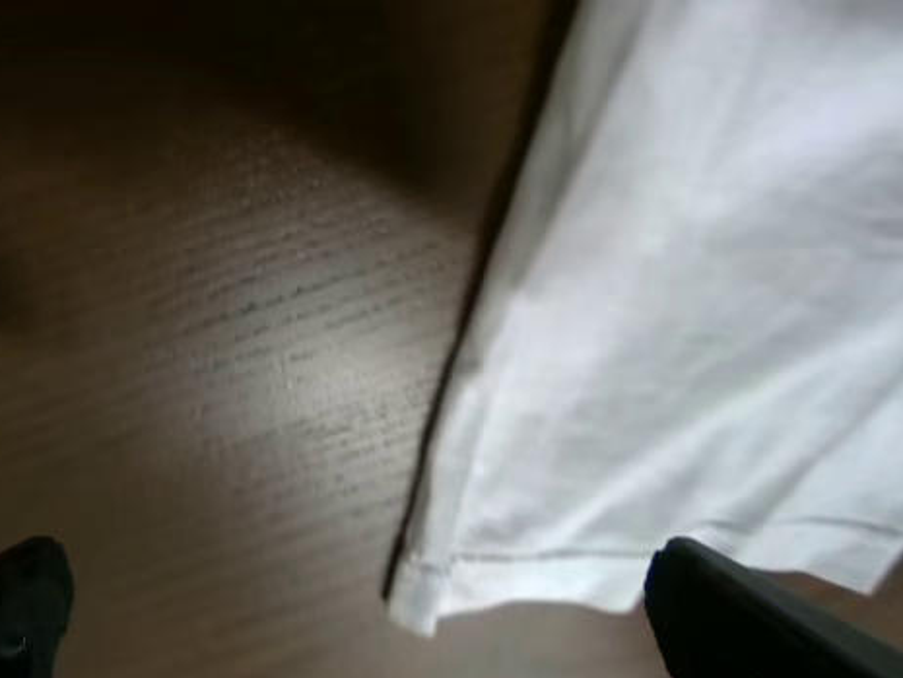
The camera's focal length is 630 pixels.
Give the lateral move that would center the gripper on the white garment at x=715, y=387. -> 9.3 centimeters right
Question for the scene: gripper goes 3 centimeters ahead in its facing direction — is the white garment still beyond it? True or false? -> true
